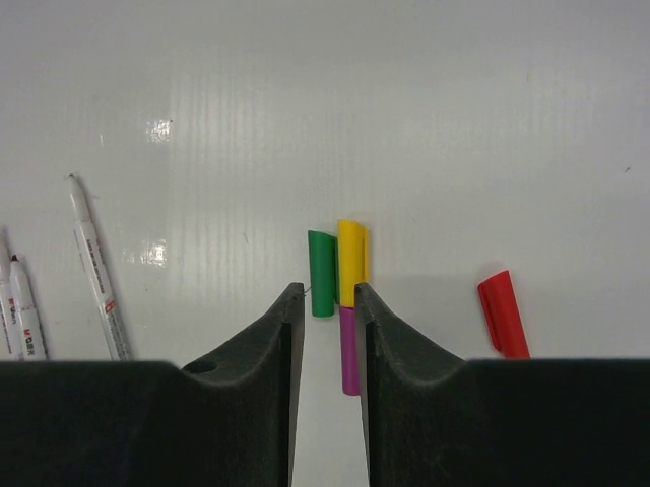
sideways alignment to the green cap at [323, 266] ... 0.1 inches to the left
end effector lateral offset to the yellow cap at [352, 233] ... 0.4 inches to the right
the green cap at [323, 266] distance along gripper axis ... 1.3 inches
